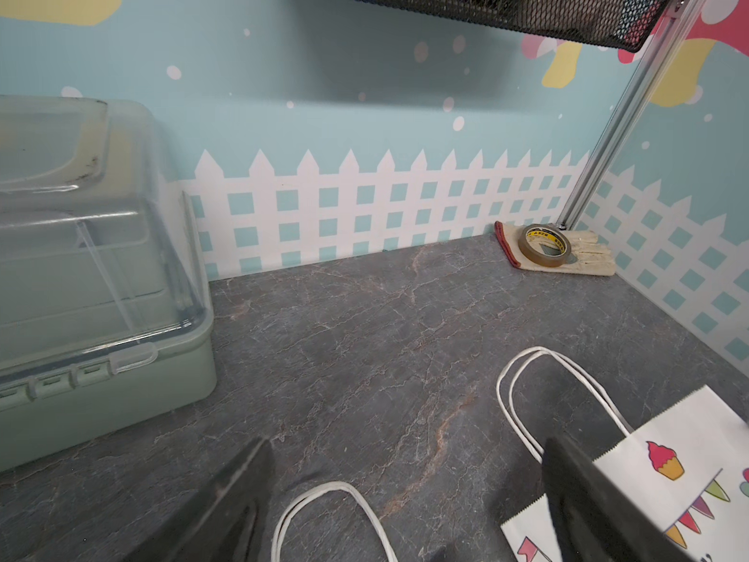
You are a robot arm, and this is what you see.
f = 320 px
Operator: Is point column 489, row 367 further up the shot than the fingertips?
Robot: Yes.
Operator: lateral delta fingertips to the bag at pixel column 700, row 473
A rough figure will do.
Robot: To line the gripper up with the bag at pixel column 700, row 473, it needs to move 23 cm right.
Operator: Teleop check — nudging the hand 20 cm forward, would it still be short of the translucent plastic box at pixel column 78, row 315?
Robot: No
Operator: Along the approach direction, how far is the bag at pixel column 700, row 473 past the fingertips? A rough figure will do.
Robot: Ignoring sideways offset, the bag at pixel column 700, row 473 is ahead of the fingertips along the gripper's pointing direction by 9 cm.
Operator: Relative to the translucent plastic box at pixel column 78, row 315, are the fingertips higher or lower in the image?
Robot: In the image, the fingertips appear lower than the translucent plastic box at pixel column 78, row 315.
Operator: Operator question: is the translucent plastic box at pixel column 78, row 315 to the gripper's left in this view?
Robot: Yes
